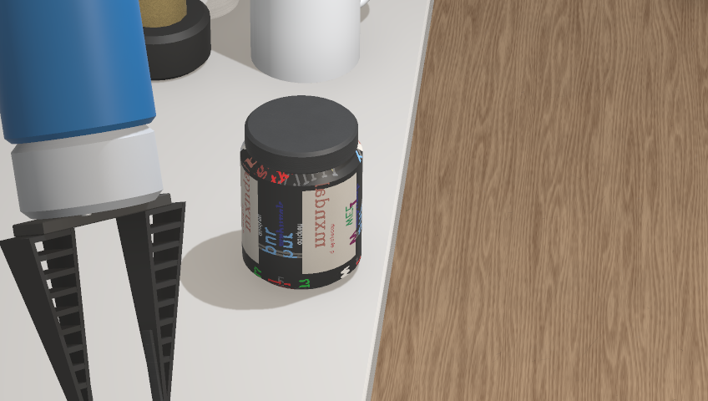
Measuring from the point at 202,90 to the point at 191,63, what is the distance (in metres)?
0.02

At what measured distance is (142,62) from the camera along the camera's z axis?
1.13m

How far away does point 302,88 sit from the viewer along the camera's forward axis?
5.277 feet

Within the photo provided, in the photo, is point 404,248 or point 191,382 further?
point 404,248

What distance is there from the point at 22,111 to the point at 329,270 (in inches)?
13.26

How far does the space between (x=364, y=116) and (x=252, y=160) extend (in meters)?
0.21

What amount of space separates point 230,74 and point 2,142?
171 millimetres

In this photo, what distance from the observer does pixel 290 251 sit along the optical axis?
139.4 centimetres

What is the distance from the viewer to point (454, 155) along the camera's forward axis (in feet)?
8.71

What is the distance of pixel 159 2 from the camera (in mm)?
1595

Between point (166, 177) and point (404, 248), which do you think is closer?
point (166, 177)

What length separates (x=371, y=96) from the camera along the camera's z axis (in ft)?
5.25

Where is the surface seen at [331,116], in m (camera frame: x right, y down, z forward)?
(-0.014, -0.050, 1.393)

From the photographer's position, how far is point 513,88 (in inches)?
109.23

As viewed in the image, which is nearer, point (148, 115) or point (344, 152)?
point (148, 115)

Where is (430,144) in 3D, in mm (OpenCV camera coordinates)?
(87, -63, 2672)

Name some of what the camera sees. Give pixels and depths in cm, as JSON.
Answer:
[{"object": "jar", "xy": [301, 192], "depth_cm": 137.0}]

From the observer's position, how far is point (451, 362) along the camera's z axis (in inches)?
92.21
